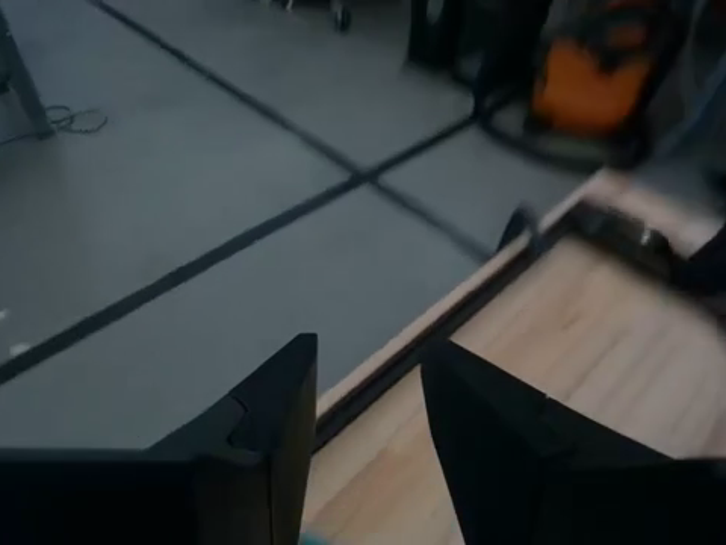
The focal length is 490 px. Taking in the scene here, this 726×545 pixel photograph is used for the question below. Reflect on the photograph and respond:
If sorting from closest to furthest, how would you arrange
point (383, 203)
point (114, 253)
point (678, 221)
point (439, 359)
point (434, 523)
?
point (439, 359), point (434, 523), point (678, 221), point (114, 253), point (383, 203)

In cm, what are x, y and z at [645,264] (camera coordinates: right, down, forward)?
(36.5, -1.1, 65.6)

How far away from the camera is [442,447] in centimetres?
9.4

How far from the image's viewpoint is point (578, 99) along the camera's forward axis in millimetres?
2447

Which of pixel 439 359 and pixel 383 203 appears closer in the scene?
pixel 439 359

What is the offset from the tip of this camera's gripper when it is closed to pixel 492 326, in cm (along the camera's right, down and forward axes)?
(14.6, 4.2, 46.7)

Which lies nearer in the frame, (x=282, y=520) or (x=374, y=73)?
(x=282, y=520)

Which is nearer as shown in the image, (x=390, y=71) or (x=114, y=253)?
(x=114, y=253)

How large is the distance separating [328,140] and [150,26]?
1.82m

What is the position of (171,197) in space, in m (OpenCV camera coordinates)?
(-0.808, -0.316, 2.021)

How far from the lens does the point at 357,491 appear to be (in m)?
0.43

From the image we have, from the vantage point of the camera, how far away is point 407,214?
205.7cm

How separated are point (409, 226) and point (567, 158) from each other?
38.27 inches

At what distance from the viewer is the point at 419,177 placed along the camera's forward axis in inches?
88.51

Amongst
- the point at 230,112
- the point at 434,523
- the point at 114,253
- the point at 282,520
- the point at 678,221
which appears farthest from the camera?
the point at 230,112

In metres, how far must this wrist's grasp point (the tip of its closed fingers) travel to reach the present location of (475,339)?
0.47

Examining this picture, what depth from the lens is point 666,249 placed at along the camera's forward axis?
0.68m

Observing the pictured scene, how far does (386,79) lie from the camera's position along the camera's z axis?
2.91 meters

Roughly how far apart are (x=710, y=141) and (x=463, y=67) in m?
1.34

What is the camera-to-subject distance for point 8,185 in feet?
6.48

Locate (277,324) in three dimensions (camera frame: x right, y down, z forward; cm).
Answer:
(-28.4, 17.3, 160.6)

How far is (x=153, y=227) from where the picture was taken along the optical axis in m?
1.88

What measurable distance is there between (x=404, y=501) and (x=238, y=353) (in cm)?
116.4

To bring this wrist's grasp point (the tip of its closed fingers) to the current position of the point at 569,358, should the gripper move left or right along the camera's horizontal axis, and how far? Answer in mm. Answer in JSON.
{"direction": "right", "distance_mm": 224}

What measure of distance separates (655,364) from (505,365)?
17.1cm

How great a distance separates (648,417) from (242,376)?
3.811 feet

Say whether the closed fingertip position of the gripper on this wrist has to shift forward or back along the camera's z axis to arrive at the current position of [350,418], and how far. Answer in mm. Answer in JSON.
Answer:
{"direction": "forward", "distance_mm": 363}
